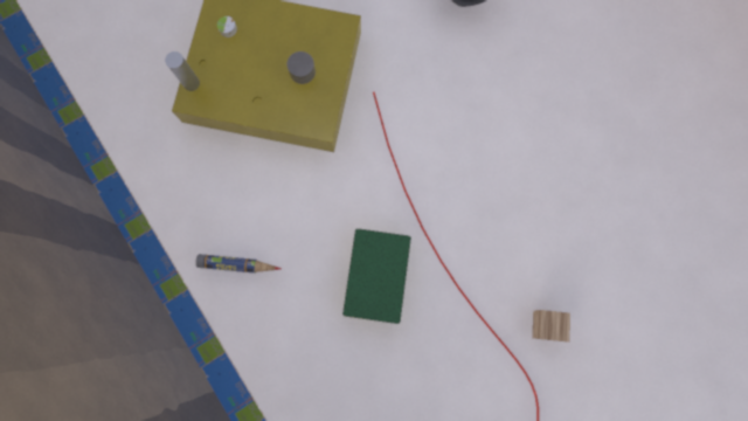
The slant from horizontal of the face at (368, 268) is 0°.
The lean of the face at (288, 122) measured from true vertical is 90°.
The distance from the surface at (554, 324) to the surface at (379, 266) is 227 millimetres.
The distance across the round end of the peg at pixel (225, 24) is 23 millimetres.
